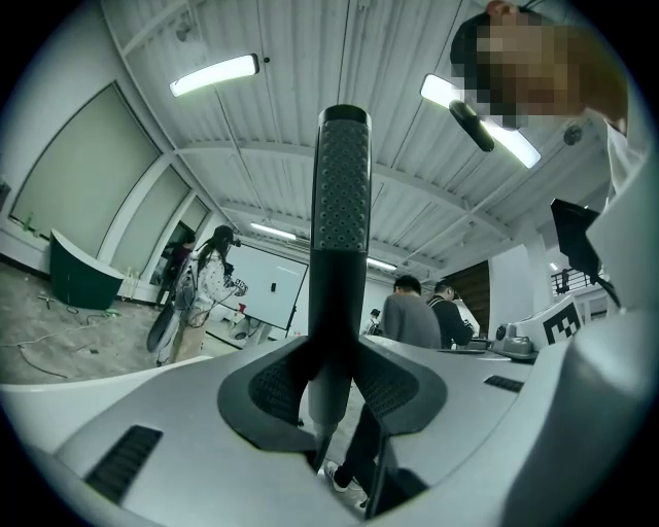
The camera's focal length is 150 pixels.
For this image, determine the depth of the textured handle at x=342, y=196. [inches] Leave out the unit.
3.0
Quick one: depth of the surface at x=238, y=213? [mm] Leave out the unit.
3600
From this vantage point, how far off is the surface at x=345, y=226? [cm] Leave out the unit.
7.8
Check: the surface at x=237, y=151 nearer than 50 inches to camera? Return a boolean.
false
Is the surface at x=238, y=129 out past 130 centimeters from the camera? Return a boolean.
true
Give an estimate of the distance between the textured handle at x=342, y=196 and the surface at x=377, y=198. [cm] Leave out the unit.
275.1
